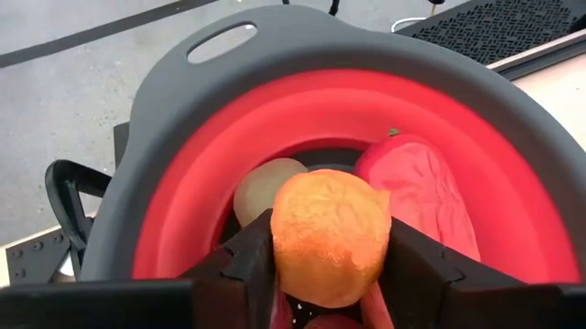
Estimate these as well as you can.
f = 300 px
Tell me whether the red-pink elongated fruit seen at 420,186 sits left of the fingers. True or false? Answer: False
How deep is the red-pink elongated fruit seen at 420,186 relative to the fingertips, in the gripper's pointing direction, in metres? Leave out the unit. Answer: 0.023
